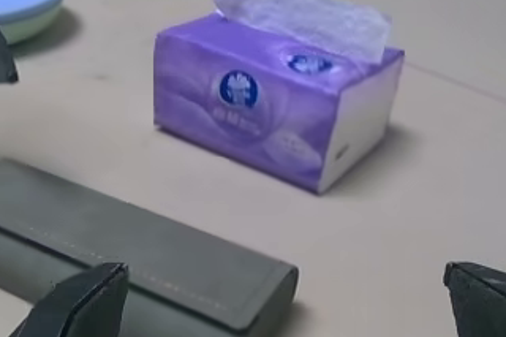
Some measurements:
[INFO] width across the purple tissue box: 73 mm
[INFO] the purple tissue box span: 140 mm
